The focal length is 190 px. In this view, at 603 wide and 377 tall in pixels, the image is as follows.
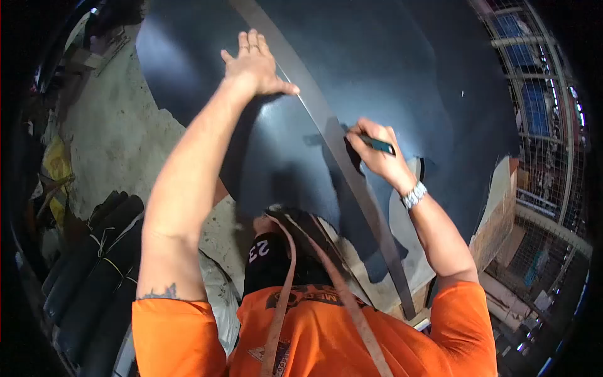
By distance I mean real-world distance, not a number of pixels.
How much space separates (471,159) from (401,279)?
484 millimetres

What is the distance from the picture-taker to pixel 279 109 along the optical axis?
1.138ft

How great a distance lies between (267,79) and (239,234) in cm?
120.4

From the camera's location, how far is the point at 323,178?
400 mm

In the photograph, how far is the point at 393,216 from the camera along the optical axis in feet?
1.558

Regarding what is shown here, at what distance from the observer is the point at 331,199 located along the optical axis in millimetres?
418

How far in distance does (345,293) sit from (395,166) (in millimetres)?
212

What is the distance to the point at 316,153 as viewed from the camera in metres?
0.382

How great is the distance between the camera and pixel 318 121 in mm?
361

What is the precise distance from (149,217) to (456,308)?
426 millimetres

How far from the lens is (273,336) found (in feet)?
0.571

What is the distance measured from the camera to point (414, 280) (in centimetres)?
58.1

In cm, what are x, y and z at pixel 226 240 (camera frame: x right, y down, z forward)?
(-55.4, 31.9, 128.7)

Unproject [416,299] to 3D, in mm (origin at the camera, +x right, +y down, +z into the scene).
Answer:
(515, 476, 681)

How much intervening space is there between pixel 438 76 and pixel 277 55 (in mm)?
447

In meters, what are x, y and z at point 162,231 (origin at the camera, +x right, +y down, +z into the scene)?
(-0.149, 0.038, 0.161)

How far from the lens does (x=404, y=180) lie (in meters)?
0.287

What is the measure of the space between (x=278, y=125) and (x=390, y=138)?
21.0 cm
